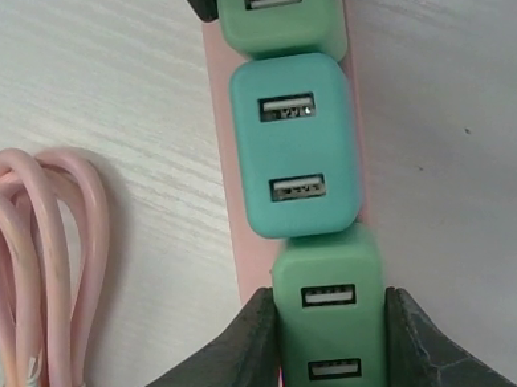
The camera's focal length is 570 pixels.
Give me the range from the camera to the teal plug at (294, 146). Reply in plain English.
It's 12.5 centimeters away.

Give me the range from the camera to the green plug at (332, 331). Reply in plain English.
It's 13.1 centimeters away.

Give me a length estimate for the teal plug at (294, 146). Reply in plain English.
Around 3.9 centimeters long.

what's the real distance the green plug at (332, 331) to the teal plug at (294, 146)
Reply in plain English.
Best guess: 4.2 centimeters.

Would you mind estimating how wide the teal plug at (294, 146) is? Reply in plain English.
Looks like 2.5 centimeters.

